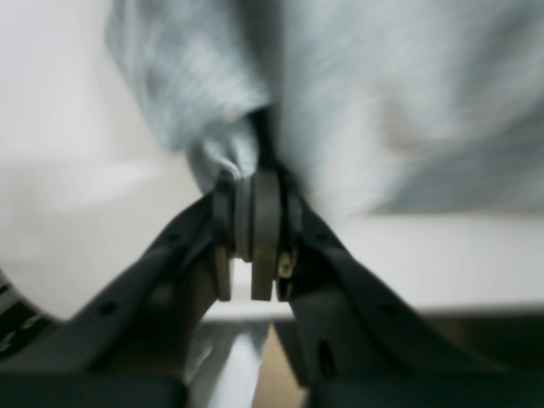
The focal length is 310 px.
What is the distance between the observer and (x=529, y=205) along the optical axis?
0.368 feet

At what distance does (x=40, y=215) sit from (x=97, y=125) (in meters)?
0.099

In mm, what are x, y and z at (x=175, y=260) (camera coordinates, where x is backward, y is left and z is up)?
(-75, 24, -14)

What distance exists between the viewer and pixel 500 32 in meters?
0.093

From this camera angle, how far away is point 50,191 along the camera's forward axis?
189 mm

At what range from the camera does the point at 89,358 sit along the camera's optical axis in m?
0.048

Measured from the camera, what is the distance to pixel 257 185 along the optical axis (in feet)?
0.320

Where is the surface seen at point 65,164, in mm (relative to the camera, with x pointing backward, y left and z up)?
(-173, 122, 24)

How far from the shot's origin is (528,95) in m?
0.101

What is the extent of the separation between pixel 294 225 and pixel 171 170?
0.292ft

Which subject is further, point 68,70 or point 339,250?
point 68,70

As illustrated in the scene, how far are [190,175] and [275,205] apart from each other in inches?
2.93

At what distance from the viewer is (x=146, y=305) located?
0.061 m

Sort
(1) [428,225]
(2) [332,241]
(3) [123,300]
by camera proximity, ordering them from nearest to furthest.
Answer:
(3) [123,300] < (2) [332,241] < (1) [428,225]

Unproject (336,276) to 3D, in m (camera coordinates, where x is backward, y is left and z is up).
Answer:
(-0.072, -0.015, -0.017)

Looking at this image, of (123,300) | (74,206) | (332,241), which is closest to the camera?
(123,300)

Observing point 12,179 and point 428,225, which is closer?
point 428,225

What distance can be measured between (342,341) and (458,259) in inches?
3.47

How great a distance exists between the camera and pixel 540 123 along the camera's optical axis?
0.340ft

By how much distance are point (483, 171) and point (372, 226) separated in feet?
0.139

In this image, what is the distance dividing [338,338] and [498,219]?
0.088m

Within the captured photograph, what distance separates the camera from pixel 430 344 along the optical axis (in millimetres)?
55

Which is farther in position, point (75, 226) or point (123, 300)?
point (75, 226)
